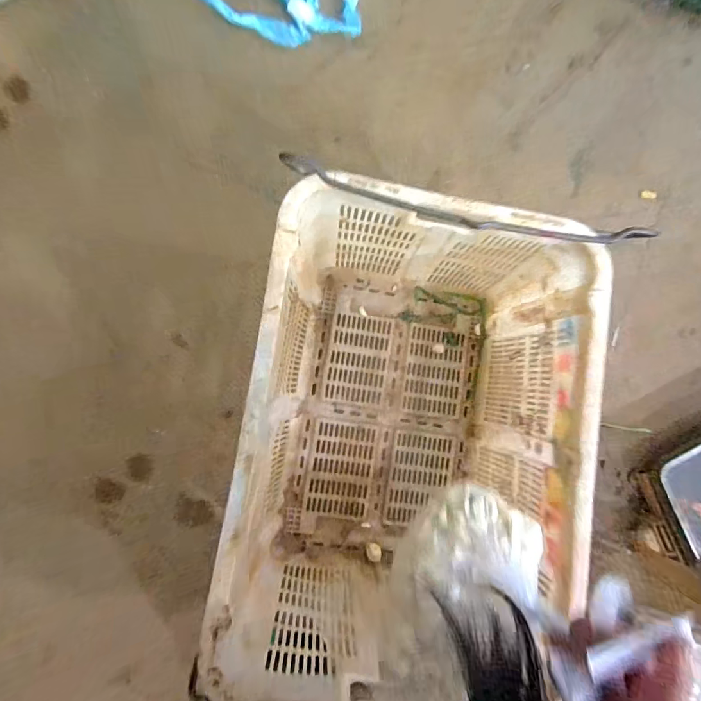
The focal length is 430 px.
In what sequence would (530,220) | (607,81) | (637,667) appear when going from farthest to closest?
(607,81) > (530,220) > (637,667)

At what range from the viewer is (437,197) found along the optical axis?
57.8 centimetres

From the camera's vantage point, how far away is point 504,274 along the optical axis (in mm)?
767

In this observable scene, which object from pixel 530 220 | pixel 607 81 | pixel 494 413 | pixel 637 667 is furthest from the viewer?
pixel 607 81

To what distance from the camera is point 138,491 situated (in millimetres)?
866

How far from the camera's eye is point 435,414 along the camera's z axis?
2.995ft

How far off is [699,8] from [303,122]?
3.194 feet

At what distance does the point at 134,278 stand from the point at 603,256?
2.757 ft

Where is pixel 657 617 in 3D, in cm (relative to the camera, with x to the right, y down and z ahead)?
(63.8, 55.0, 87.6)

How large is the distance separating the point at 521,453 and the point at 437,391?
0.22 m

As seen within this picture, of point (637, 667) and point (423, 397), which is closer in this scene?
point (637, 667)

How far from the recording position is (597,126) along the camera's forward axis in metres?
0.97

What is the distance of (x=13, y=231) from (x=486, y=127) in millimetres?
1036

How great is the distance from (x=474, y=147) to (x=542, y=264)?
0.42 meters

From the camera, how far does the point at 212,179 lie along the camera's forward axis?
34.80 inches

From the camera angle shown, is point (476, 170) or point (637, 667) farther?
point (476, 170)

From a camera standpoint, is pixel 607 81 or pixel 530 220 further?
pixel 607 81

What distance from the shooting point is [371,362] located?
3.000 feet

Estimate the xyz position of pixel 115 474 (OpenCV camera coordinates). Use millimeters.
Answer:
(-441, 232, 872)

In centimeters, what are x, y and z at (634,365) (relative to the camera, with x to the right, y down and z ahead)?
(63.9, 3.3, 92.3)

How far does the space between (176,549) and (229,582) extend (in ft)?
1.24

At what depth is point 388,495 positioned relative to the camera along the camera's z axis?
0.90 meters

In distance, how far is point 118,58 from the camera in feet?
3.00
